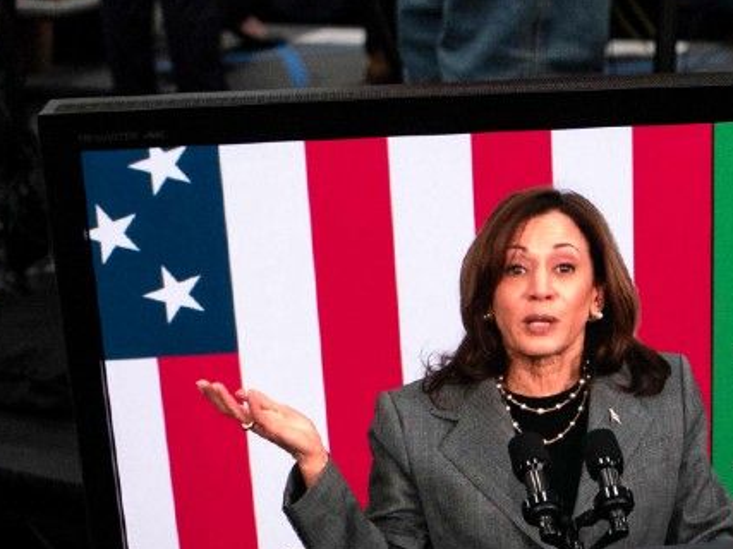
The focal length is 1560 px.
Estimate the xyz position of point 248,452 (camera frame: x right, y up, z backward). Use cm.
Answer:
(-8, -12, -107)

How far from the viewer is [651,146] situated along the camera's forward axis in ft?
3.29

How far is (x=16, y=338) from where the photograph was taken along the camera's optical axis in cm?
270

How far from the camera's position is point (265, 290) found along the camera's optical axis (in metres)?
1.04

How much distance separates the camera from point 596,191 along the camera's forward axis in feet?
3.32

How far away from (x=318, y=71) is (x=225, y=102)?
433cm

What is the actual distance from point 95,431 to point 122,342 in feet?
0.20

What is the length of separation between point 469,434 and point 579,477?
0.08 metres

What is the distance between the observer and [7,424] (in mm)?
2443

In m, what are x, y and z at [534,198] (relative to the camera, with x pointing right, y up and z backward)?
(0.11, 0.05, -1.02)

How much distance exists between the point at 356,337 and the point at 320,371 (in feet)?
0.11

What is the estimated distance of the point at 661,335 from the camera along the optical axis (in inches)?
41.0

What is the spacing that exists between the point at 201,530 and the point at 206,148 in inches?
10.4

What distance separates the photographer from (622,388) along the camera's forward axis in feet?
3.45

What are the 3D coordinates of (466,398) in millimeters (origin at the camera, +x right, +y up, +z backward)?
(68, -84, -1059)

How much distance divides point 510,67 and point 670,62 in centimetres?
18

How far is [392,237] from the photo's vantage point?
1029 millimetres

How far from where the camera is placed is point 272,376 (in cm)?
106
